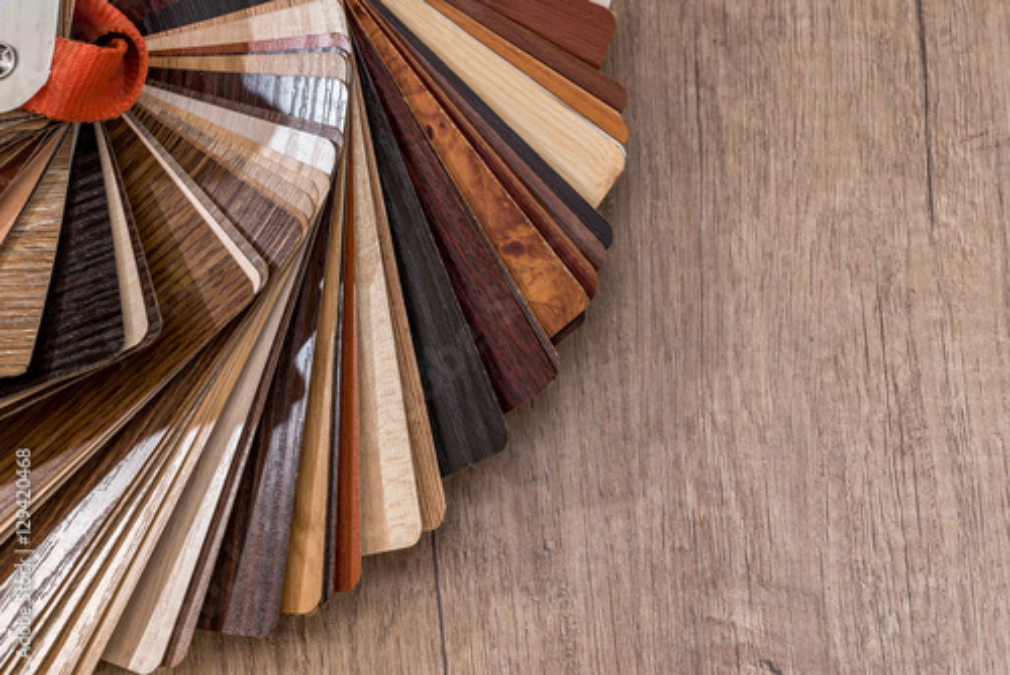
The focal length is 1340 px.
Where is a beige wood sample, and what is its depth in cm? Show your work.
Pixel: (380, 387)
Edge pixels: (352, 116), (392, 548)
Apparent size = √((392 - 352)² + (548 - 116)²) = 434 px
Physical size ≈ 11.1 cm
Distance = focal length × physical size / apparent size = 1340 × 11.1 / 434 = 34.3 cm
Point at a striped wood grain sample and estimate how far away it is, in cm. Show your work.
Pixel: (267, 498)
Edge pixels: (235, 631), (340, 182)
Apparent size = √((340 - 235)² + (631 - 182)²) = 461 px
Physical size ≈ 11.4 cm
Distance = focal length × physical size / apparent size = 1340 × 11.4 / 461 = 33.1 cm
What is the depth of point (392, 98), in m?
0.345
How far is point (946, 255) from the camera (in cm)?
38.6
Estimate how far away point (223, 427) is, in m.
0.326
